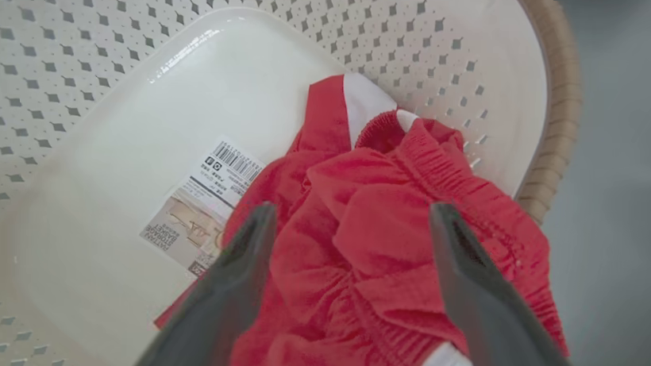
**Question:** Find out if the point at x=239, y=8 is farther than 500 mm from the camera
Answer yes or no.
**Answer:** no

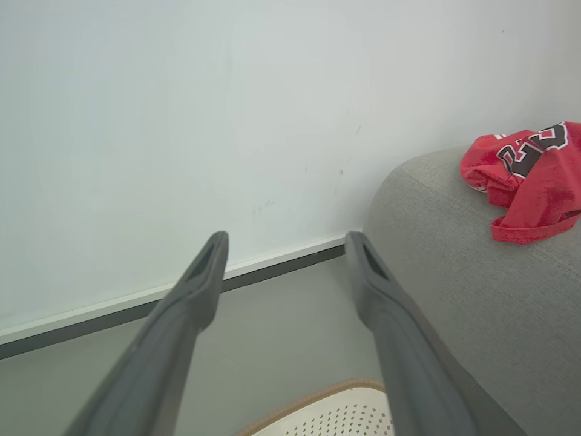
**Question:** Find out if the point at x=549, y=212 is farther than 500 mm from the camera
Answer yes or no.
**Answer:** no

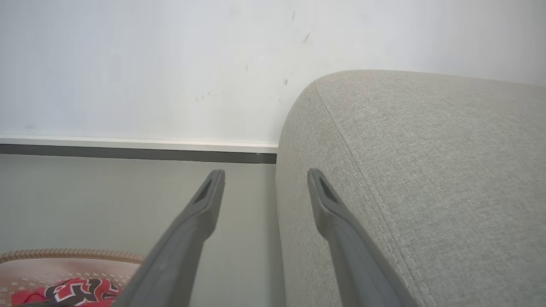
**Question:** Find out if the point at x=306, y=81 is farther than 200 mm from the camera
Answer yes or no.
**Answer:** yes

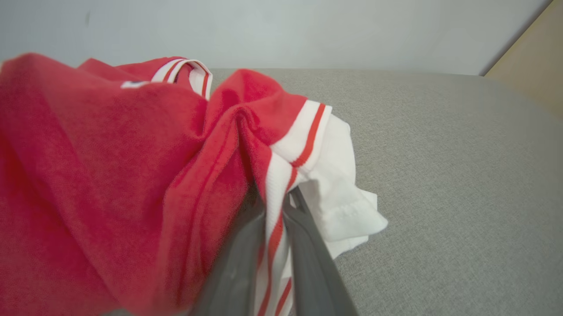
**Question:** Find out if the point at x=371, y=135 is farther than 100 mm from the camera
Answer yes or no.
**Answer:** yes

